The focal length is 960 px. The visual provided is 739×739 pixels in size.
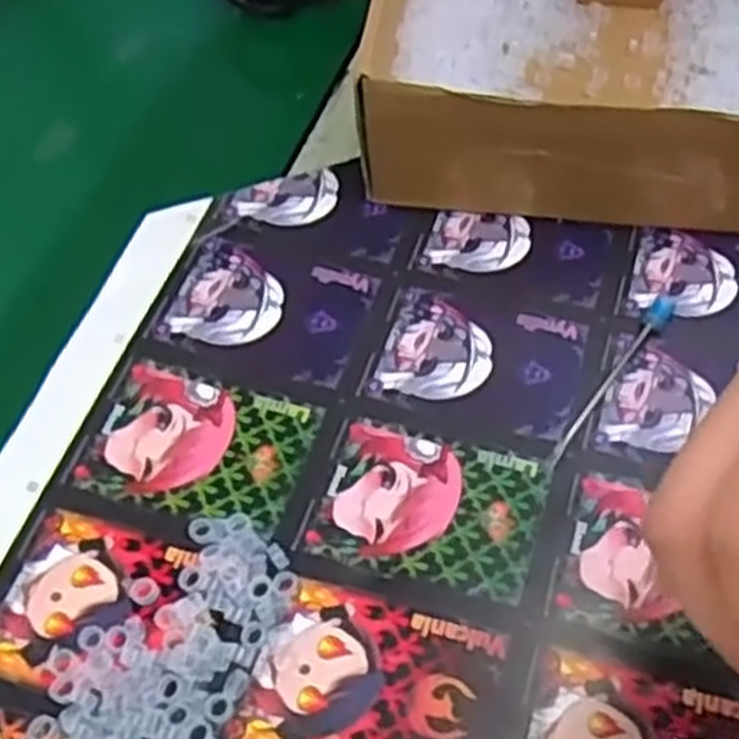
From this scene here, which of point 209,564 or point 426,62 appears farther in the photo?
point 426,62

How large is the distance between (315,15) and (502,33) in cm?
13.1

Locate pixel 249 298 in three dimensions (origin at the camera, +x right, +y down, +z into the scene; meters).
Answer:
(-0.050, -0.031, 0.413)

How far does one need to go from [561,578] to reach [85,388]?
197 mm

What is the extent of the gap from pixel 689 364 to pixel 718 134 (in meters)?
0.094

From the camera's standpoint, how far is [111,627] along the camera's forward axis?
341 millimetres

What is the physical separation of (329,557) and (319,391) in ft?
0.227

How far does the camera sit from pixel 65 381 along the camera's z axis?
39.5 centimetres

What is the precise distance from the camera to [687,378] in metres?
0.373

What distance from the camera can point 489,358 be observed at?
39.0cm

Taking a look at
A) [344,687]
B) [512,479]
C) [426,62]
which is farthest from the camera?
[426,62]

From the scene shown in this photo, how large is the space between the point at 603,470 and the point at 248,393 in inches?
5.61

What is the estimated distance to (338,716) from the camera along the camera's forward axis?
0.319 meters

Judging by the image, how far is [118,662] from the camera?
1.093 feet

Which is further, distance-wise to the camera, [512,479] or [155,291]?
[155,291]

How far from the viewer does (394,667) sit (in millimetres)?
325

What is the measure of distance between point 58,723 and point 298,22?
15.80 inches

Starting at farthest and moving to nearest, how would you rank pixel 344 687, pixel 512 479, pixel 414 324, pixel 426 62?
1. pixel 426 62
2. pixel 414 324
3. pixel 512 479
4. pixel 344 687

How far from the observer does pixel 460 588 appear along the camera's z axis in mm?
336

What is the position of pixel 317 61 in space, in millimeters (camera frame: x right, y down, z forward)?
(-33, -192, 589)

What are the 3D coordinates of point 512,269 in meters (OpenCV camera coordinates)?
(0.063, -0.044, 0.413)

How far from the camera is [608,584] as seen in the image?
32.9 cm

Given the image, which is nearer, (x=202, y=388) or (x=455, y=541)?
(x=455, y=541)
